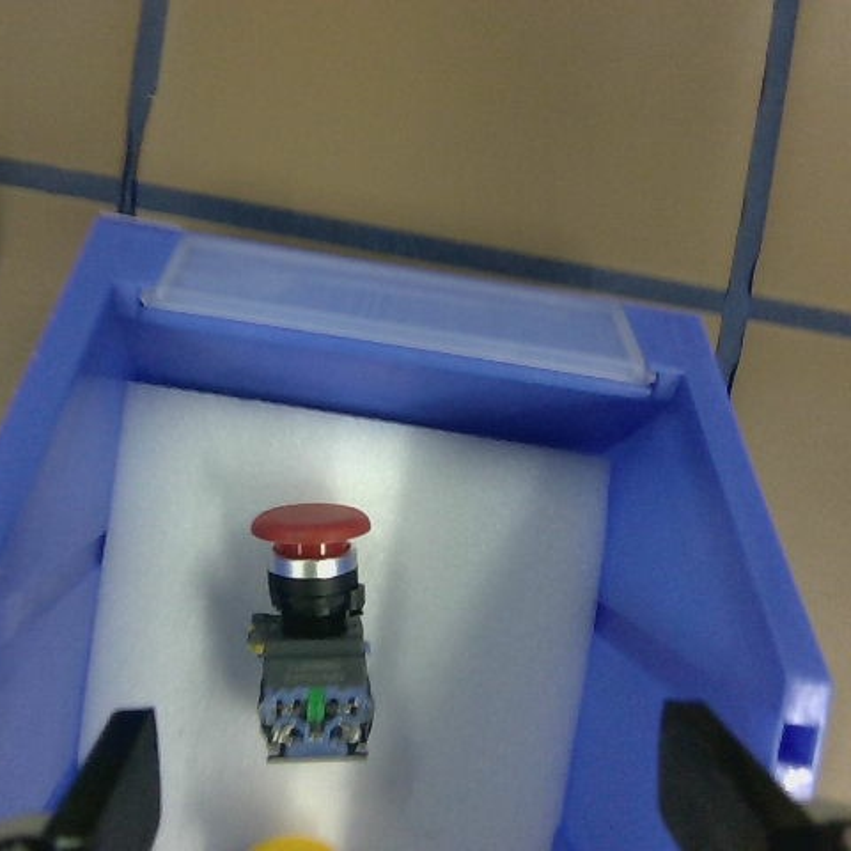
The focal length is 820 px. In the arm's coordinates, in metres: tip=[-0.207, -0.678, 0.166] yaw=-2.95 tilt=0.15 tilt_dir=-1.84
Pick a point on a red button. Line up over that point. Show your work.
Red button: at (311, 530)
Spot straight below the gripper: (361, 614)
Error right in the image ≈ -0.016 m
Error up in the image ≈ 0.028 m
Image right, in the arm's axes = (cos(yaw), sin(yaw)) = (cos(-2.95), sin(-2.95)) = (-0.982, -0.190)
Image up, in the arm's axes = (-sin(yaw), cos(yaw)) = (0.190, -0.982)
Move = error right × image right + error up × image up = -0.016 × (-0.982, -0.190) + 0.028 × (0.190, -0.982) = (0.021, -0.024) m
Target = tip + move = (-0.207, -0.678) + (0.021, -0.024) = (-0.186, -0.702) m
Distance to move = √(0.021² + (-0.024)²) = 0.032 m
Lined up already (within 0.02 m)? 0.032 ≥ 0.02, so no
